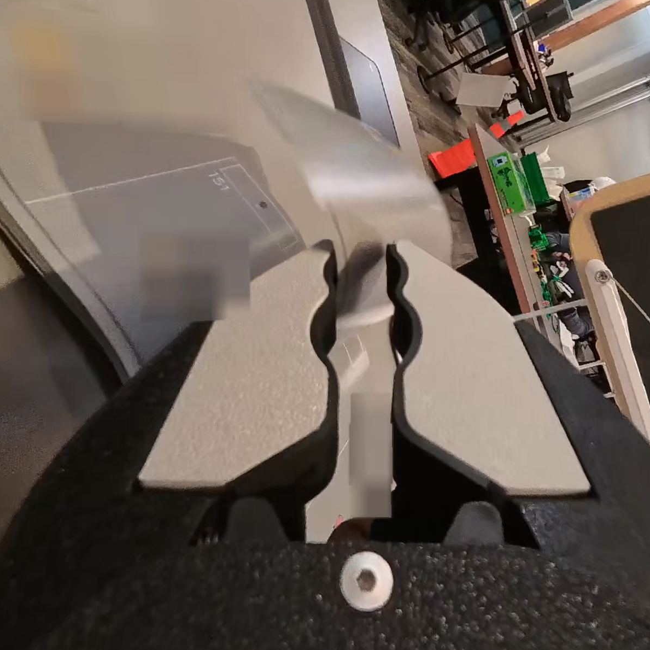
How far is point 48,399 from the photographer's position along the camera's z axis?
16.6 cm

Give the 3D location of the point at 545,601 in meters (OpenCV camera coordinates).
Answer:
(0.025, 0.030, 0.051)

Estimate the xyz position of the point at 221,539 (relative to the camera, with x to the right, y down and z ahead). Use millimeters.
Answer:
(-14, 30, 69)

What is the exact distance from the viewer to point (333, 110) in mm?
152

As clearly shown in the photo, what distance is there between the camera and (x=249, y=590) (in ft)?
0.177

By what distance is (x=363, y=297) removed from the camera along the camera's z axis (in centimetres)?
13.8

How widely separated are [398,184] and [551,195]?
1966 mm

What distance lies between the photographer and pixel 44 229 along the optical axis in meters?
0.164

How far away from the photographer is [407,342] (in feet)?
0.336

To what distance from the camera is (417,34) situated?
3453 mm

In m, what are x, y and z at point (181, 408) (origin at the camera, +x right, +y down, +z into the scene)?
(-0.023, 0.013, 0.079)

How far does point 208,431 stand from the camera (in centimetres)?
7.5

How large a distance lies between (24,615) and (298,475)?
35 mm

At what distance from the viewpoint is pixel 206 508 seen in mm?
66
